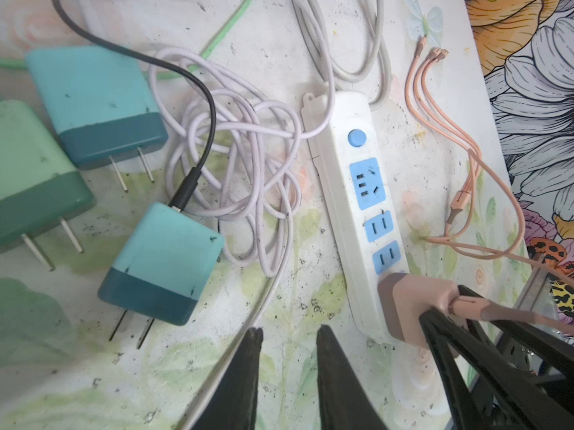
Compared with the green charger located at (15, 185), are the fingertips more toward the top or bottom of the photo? The fingertips are closer to the bottom edge than the green charger located at (15, 185).
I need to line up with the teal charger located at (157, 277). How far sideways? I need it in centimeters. Maybe 5.9 centimeters to the left.
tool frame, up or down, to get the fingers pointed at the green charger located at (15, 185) It's up in the gripper's frame.
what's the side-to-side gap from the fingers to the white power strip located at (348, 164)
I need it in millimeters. It's 46 millimeters to the right.
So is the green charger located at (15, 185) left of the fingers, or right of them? Left, I think.
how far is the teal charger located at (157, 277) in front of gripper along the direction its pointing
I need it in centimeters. The teal charger located at (157, 277): 2.5 centimeters.
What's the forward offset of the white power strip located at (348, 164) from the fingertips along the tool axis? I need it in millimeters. 115 millimeters forward.
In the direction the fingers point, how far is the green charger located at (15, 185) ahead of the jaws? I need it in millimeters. 25 millimeters forward.
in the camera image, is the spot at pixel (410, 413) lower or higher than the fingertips In the camera image, the spot at pixel (410, 413) appears lower than the fingertips.
